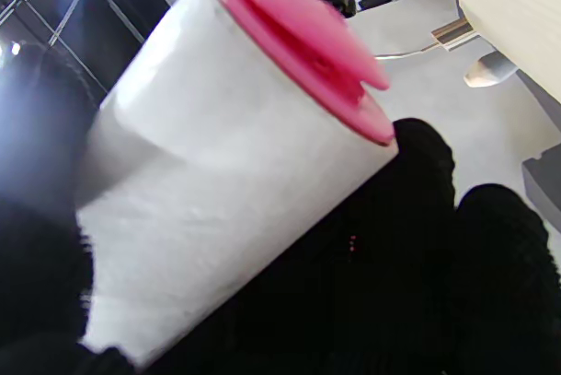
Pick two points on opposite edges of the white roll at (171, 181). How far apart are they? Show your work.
Physical size ≈ 4.0 cm
Edge pixels: (98, 115), (264, 265)
Size in pixels = √((264 - 98)² + (265 - 115)²) = 224 px
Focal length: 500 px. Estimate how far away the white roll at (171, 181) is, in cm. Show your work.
Distance = focal length × physical size / size in pixels = 500 × 4.0 / 224 = 8.9 cm
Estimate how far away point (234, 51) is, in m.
0.075
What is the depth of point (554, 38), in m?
0.545
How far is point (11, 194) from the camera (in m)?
0.069
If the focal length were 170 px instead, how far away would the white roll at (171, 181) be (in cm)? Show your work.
Distance = focal length × physical size / size in pixels = 170 × 4.0 / 224 = 3.0 cm
